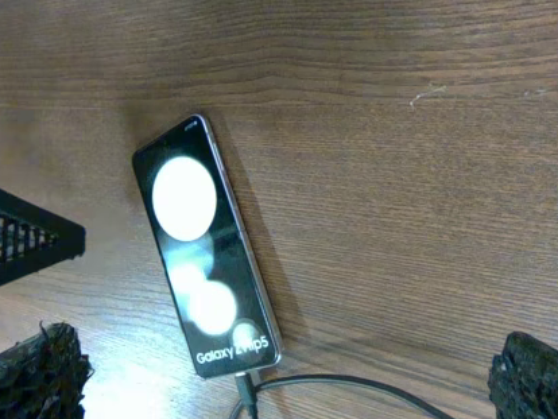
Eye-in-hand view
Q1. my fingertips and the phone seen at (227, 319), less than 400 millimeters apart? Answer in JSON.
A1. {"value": true}

